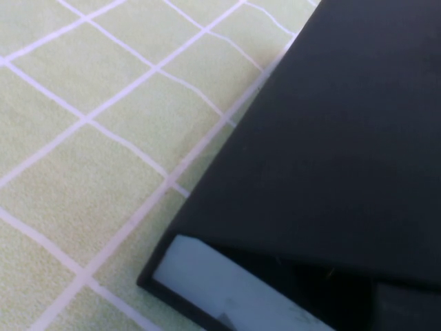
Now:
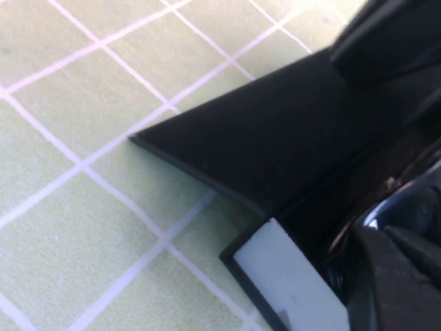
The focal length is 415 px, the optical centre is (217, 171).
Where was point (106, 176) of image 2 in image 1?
[9, 209]
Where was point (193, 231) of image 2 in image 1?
[119, 261]
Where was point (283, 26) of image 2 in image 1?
[211, 31]
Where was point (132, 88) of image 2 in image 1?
[41, 107]
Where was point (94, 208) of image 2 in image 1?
out of view
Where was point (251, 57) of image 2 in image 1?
[179, 64]
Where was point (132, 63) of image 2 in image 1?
[41, 79]
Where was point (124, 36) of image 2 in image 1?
[31, 51]
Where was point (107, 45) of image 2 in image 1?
[10, 62]
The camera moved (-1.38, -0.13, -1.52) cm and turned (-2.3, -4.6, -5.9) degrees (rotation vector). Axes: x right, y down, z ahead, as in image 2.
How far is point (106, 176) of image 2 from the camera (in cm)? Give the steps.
Match in image 1: (9, 209)
Lens distortion: small
With the camera's turn undone = (9, 209) rotated by (2.3, 4.6, 5.9) degrees = (48, 172)
Parallax in x = 48 - 106 = -58 px
Pixels from centre = 48 - 217 = -169 px
Depth = (focal length * move right - pixels from centre * move ahead) / parallax = (415 * (-1.38) - (-169) * (-1.52)) / (-58) = (-572.7 - 256.88) / (-58) = -829.58 / (-58) = 14.3 cm
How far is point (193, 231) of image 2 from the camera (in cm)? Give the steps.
Match in image 1: (119, 261)
Lens distortion: small
With the camera's turn undone = (119, 261) rotated by (2.3, 4.6, 5.9) degrees = (147, 234)
Parallax in x = 147 - 193 = -46 px
Pixels from centre = 147 - 217 = -70 px
Depth = (focal length * move right - pixels from centre * move ahead) / parallax = (415 * (-1.38) - (-70) * (-1.52)) / (-46) = (-572.7 - 106.4) / (-46) = -679.1 / (-46) = 14.8 cm
